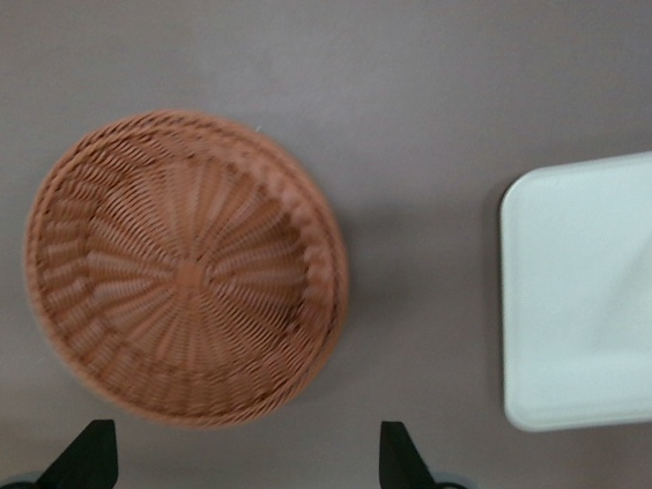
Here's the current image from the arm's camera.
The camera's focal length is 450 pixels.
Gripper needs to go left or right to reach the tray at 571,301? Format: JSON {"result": "right"}
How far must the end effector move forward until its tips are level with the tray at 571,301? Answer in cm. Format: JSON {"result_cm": 26.8}
